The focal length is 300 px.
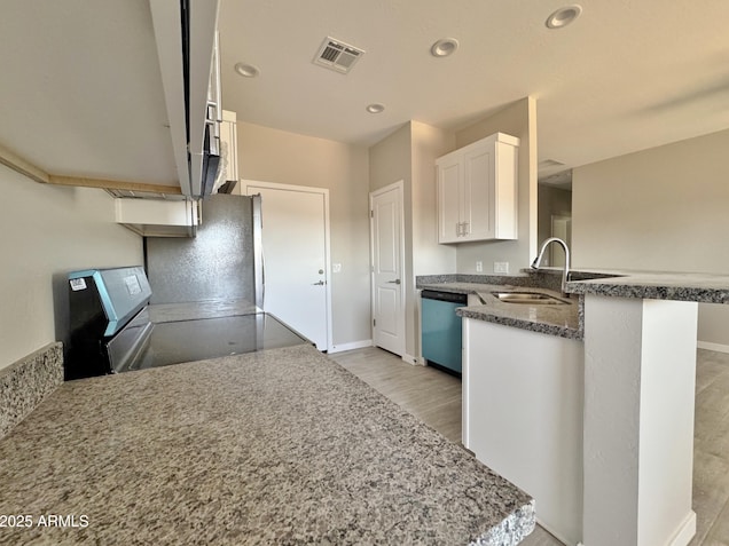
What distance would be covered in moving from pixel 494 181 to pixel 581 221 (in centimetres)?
301

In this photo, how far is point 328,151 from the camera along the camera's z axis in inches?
147

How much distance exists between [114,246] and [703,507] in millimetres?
2978

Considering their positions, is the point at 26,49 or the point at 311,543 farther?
the point at 26,49

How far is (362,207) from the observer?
156 inches

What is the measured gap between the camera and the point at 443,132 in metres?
3.51

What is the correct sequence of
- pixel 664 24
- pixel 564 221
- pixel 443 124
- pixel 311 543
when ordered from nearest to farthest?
pixel 311 543
pixel 664 24
pixel 443 124
pixel 564 221

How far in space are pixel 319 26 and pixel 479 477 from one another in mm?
2426

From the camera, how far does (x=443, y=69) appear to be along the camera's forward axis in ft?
7.73

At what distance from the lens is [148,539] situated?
30cm

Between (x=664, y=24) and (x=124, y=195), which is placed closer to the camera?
(x=124, y=195)

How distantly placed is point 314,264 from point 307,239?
0.31 metres

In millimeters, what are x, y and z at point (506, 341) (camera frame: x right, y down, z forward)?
(658, 318, 1402)

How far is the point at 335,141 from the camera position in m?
3.74

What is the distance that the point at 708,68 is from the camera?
237 centimetres

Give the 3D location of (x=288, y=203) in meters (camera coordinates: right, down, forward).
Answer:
(-0.88, -0.81, 3.48)

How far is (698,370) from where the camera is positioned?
9.96 ft

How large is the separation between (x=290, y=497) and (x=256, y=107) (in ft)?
10.7

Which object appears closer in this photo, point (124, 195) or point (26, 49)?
point (26, 49)

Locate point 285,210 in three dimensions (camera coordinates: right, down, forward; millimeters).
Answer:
(-903, -729, 3464)

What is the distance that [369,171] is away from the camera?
13.1 ft

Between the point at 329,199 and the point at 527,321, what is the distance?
2921mm

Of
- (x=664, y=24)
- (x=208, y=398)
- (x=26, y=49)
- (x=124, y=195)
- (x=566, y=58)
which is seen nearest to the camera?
(x=26, y=49)
